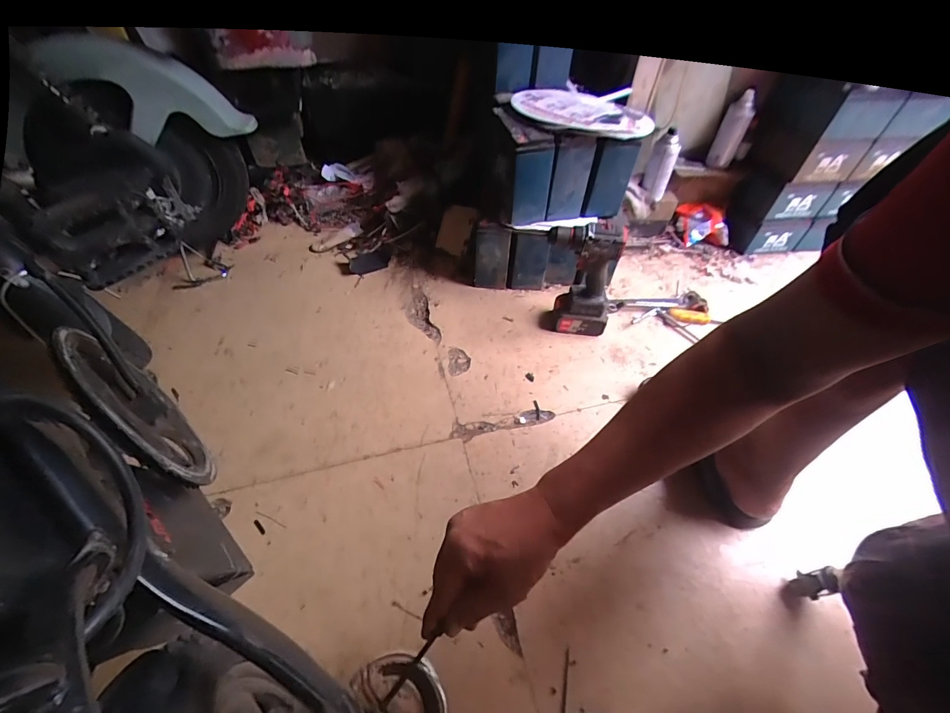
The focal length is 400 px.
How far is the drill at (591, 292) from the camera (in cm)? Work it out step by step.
Edge pixels: (589, 223), (590, 336)
Actual span ≈ 23.0 cm
Apparent span = √((590 - 589)² + (336 - 223)²) = 113 px
Depth = focal length × actual span / apparent span = 400 × 23.0 / 113 = 81.4 cm
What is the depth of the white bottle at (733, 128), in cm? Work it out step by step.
Edge pixels: (752, 88), (713, 168)
Actual span ≈ 23.3 cm
Apparent span = √((752 - 713)² + (168 - 88)²) = 89 px
Depth = focal length × actual span / apparent span = 400 × 23.3 / 89 = 104.7 cm
